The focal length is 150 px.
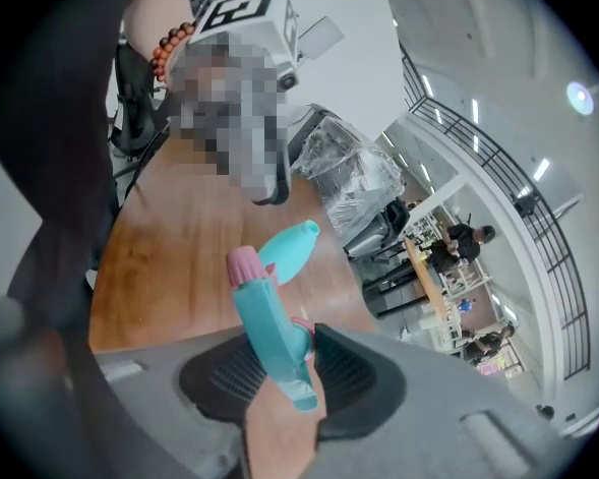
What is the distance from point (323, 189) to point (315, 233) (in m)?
0.760

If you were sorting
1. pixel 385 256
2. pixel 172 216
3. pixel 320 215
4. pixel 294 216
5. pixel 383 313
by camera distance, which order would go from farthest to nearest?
pixel 385 256, pixel 383 313, pixel 320 215, pixel 294 216, pixel 172 216

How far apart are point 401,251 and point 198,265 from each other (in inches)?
100.18

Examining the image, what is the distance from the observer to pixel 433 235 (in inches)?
112.49

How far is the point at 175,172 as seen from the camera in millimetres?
291

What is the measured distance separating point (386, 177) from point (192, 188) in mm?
931

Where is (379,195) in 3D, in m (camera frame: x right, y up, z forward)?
(0.514, 0.282, 0.911)

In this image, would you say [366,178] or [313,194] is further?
[366,178]

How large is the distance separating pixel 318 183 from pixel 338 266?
632 millimetres

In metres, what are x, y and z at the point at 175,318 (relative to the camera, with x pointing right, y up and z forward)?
(-0.174, -0.111, 0.164)

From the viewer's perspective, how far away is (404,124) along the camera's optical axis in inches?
118.78

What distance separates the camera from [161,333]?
0.466 ft

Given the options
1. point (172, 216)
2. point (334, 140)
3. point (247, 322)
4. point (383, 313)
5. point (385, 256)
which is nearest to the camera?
point (247, 322)

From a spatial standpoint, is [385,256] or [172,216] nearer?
[172,216]

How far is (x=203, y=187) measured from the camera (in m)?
0.319

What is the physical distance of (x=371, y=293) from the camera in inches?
71.18

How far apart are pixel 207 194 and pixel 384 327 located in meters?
2.161

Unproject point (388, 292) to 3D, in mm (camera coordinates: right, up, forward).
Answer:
(1203, -699, 1837)

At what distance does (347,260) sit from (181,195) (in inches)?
19.42

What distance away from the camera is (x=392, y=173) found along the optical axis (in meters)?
0.791

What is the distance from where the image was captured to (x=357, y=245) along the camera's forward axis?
62.51 inches

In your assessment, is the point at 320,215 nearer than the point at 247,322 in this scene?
No

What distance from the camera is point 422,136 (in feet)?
8.933
